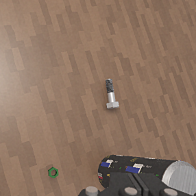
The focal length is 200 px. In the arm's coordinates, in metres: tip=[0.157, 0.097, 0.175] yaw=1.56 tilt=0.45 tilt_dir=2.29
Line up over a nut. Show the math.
Nut: at (55, 174)
Spot straight below the gripper: (46, 159)
Gap right in the image: about 0.013 m
Gap up in the image: about -0.019 m
Image right, in the arm's axes = (cos(yaw), sin(yaw)) = (cos(1.56), sin(1.56)) = (0.011, 1.000)
Image up, in the arm's axes = (-sin(yaw), cos(yaw)) = (-1.000, 0.011)
Move = gap right * image right + gap up * image up = 0.013 * (0.011, 1.000) + (-0.019) * (-1.000, 0.011) = (0.019, 0.013) m
Target = tip + move = (0.157, 0.097) + (0.019, 0.013) = (0.176, 0.110) m
Length of the move = sqrt(0.019^2 + 0.013^2) = 0.023 m
Lined up to begin with (within 0.02 m)? 0.023 >= 0.02, so no
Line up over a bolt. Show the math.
Bolt: at (111, 95)
Spot straight below the gripper: (46, 159)
Gap right in the image: about 0.095 m
Gap up in the image: about 0.102 m
Image right, in the arm's axes = (cos(yaw), sin(yaw)) = (cos(1.56), sin(1.56)) = (0.011, 1.000)
Image up, in the arm's axes = (-sin(yaw), cos(yaw)) = (-1.000, 0.011)
Move = gap right * image right + gap up * image up = 0.095 * (0.011, 1.000) + 0.102 * (-1.000, 0.011) = (-0.101, 0.096) m
Target = tip + move = (0.157, 0.097) + (-0.101, 0.096) = (0.056, 0.193) m
Length of the move = sqrt((-0.101)^2 + 0.096^2) = 0.139 m
Lined up to begin with (within 0.02 m)? 0.139 >= 0.02, so no
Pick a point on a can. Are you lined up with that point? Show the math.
Can: at (160, 168)
Spot straight below the gripper: (46, 159)
Gap right in the image: about 0.086 m
Gap up in the image: about 0.002 m
Image right, in the arm's axes = (cos(yaw), sin(yaw)) = (cos(1.56), sin(1.56)) = (0.011, 1.000)
Image up, in the arm's axes = (-sin(yaw), cos(yaw)) = (-1.000, 0.011)
Move = gap right * image right + gap up * image up = 0.086 * (0.011, 1.000) + 0.002 * (-1.000, 0.011) = (-0.001, 0.086) m
Target = tip + move = (0.157, 0.097) + (-0.001, 0.086) = (0.156, 0.183) m
Length of the move = sqrt((-0.001)^2 + 0.086^2) = 0.086 m
Lined up (within 0.02 m)? 0.086 >= 0.02, so no
